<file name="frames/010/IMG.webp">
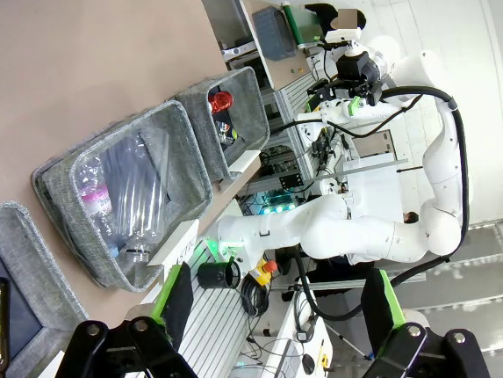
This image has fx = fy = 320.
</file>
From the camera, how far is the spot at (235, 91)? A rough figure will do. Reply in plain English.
From where the picture was taken, the spot at (235, 91) is about 0.89 meters away.
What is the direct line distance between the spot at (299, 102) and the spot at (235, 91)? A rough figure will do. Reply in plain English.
Going straight from the spot at (299, 102) to the spot at (235, 91) covers 1.32 meters.
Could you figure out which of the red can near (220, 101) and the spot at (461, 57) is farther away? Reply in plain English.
Between the red can near (220, 101) and the spot at (461, 57), the greater distance from the camera belongs to the spot at (461, 57).
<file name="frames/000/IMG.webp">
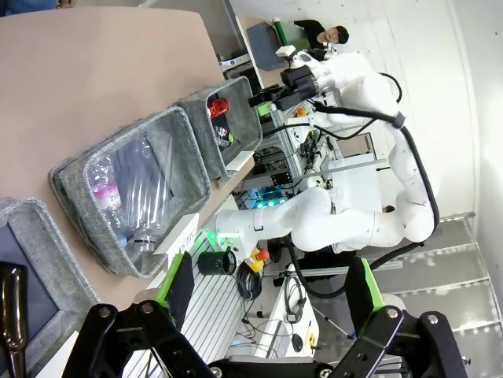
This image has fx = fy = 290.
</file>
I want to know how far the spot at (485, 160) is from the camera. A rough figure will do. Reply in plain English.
The distance between the lens and the spot at (485, 160) is 2.36 meters.
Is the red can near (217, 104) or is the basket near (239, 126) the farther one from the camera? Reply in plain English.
Of the pair the red can near (217, 104) and the basket near (239, 126), the one farther out is the basket.
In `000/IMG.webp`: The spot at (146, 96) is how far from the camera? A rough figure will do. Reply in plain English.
Looking through the camera, the spot at (146, 96) is about 0.61 meters away.
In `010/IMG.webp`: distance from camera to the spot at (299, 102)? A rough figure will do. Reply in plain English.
The depth of the spot at (299, 102) is 2.12 meters.
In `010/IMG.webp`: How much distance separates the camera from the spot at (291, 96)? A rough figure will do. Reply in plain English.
The distance between the camera and the spot at (291, 96) comes out to 2.03 meters.
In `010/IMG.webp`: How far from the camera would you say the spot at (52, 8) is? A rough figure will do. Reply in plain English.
The range from the camera to the spot at (52, 8) is 0.43 meters.
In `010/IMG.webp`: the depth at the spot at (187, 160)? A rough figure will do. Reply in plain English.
The distance between the lens and the spot at (187, 160) is 0.62 meters.
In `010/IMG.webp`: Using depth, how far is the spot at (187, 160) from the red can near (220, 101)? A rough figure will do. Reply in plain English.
The direct distance between the spot at (187, 160) and the red can near (220, 101) works out to 0.26 meters.
